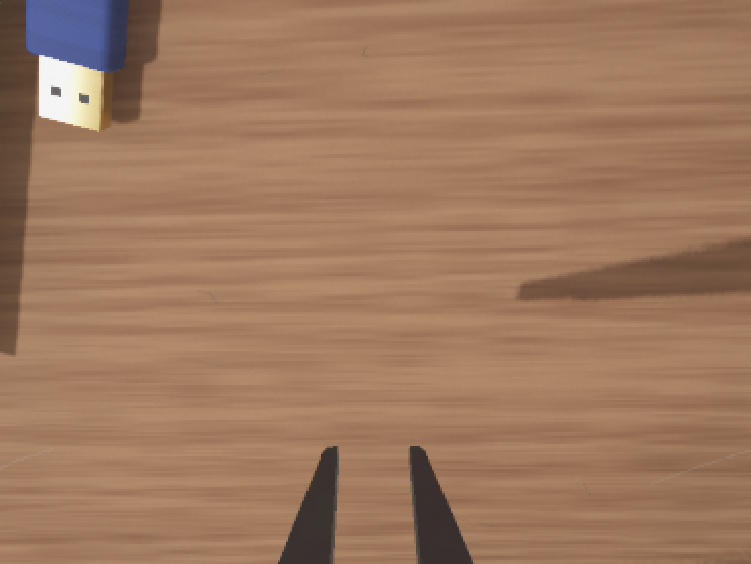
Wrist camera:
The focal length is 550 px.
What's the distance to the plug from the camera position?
95 mm
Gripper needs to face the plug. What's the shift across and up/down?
51 mm to the left; 66 mm up
